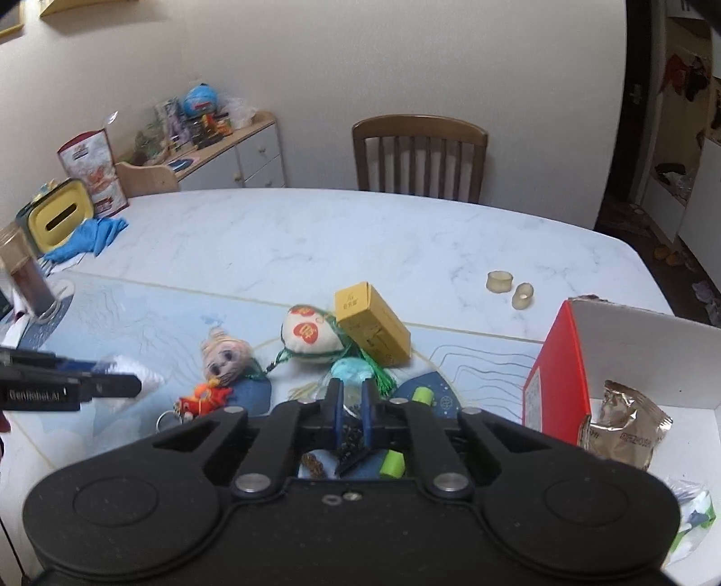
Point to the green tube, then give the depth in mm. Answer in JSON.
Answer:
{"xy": [391, 463], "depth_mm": 225}

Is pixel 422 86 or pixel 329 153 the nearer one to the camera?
pixel 422 86

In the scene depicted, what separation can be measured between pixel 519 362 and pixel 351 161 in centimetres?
110.6

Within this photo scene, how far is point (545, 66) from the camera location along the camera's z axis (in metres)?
0.76

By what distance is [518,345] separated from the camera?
313 millimetres

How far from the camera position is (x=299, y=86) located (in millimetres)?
1027

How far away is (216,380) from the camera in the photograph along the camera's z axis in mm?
287

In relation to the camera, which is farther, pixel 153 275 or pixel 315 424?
pixel 153 275

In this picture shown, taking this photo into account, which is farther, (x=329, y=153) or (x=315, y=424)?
(x=329, y=153)

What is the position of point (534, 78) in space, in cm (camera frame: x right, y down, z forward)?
(59.9, -76.5, 80.3)

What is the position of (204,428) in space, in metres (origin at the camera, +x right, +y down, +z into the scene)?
(-0.040, 0.032, 0.079)

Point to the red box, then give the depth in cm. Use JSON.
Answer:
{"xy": [559, 379], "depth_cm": 18.9}

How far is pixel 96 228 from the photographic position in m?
0.54

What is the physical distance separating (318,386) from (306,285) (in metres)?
0.15

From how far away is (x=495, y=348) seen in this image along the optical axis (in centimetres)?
31.2

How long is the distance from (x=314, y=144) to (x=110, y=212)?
0.80 meters

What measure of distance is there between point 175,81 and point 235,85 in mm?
245

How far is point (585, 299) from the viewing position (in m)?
0.20

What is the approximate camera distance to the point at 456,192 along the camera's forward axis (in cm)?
110.4
